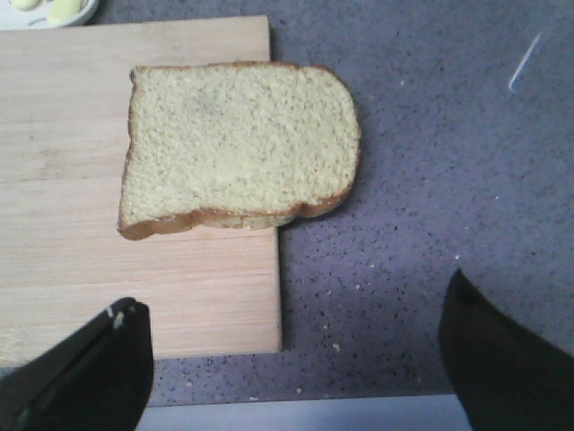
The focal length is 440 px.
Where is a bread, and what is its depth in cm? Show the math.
Pixel: (239, 144)
Edges: (127, 153), (358, 144)
Size in the image = sqrt((358 - 127)^2 + (153 - 144)^2) = 231 px
Real size: about 13.9 cm
Distance = focal length * real size / size in the image = 440 * 13.9 / 231 = 26.5 cm
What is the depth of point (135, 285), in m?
0.251
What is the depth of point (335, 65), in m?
0.329
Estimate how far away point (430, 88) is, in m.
0.317
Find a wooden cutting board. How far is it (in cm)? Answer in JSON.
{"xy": [208, 282], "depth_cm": 25.0}
